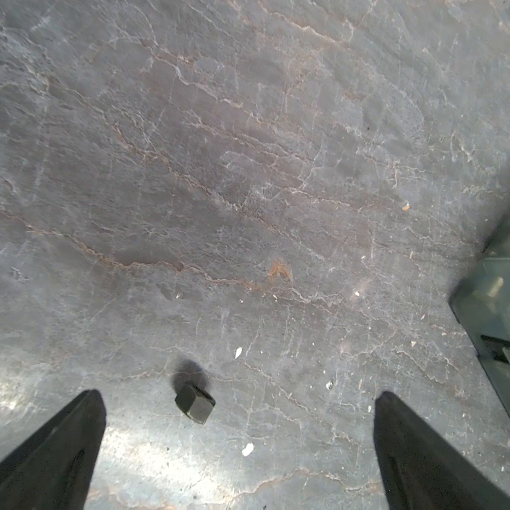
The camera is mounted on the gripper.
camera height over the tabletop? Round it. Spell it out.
seventeen centimetres
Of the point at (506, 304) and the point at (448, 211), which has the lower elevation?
the point at (448, 211)
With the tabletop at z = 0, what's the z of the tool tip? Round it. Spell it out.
nine centimetres
